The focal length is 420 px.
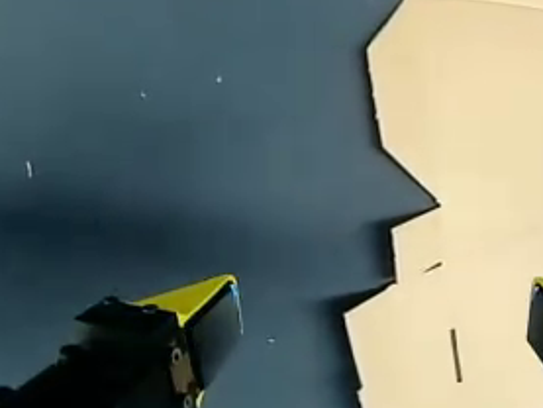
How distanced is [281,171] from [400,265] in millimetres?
89

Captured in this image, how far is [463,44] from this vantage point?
24.0 cm

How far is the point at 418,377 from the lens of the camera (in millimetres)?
240

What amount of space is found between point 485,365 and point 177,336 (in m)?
0.252

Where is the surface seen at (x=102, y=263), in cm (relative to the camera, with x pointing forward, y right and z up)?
(19.9, -8.7, -3.2)

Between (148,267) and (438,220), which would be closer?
(148,267)

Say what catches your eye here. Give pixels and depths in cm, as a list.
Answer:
- box [493, 126]: 24.8 cm

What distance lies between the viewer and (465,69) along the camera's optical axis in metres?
0.241

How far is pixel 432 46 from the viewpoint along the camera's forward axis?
0.234 meters

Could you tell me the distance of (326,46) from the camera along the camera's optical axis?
22.1 cm

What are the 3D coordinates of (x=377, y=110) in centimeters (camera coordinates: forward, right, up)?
(22.7, 6.0, 5.3)

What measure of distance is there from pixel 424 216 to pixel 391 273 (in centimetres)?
4.0

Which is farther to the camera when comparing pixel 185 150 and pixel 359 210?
pixel 359 210

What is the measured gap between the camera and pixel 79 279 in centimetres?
19.6

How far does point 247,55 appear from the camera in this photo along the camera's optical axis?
21.2cm

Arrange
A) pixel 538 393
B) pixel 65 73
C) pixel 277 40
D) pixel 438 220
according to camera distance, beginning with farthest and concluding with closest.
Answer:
pixel 538 393, pixel 438 220, pixel 277 40, pixel 65 73

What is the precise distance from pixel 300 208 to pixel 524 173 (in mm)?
169

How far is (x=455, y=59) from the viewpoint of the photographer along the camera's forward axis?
0.784 feet
